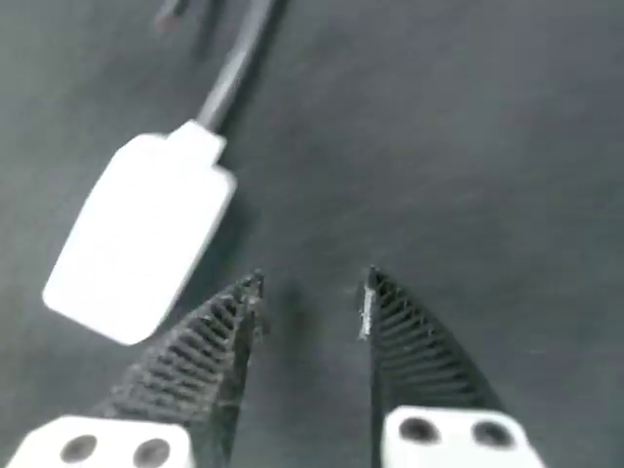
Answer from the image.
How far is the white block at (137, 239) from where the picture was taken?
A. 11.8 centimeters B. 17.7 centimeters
A. 11.8 centimeters
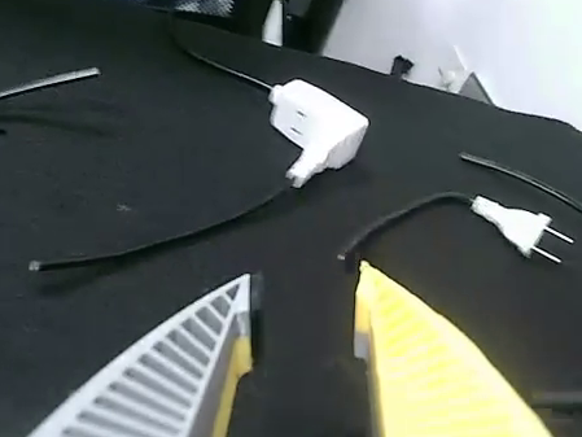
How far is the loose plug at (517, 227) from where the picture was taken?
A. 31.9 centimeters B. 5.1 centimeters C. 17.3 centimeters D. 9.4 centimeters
A. 31.9 centimeters
